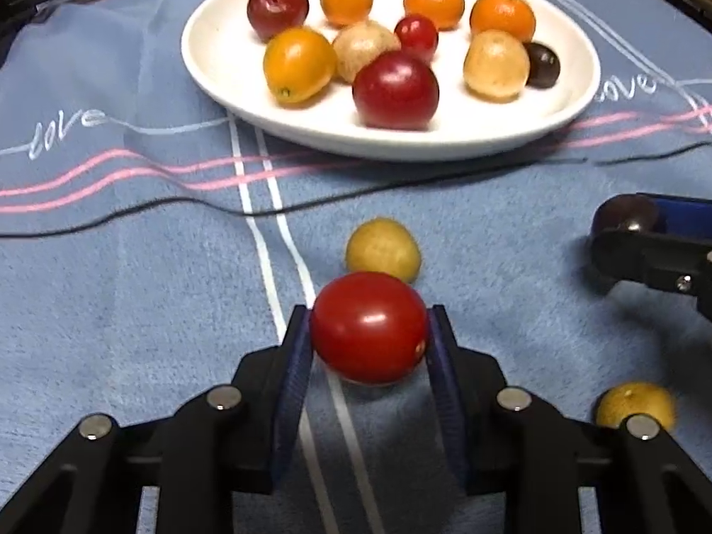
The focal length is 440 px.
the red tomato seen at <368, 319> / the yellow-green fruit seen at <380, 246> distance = 0.043 metres
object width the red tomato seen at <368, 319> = 0.031 metres
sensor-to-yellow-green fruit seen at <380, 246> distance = 0.150 metres
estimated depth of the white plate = 0.248 metres
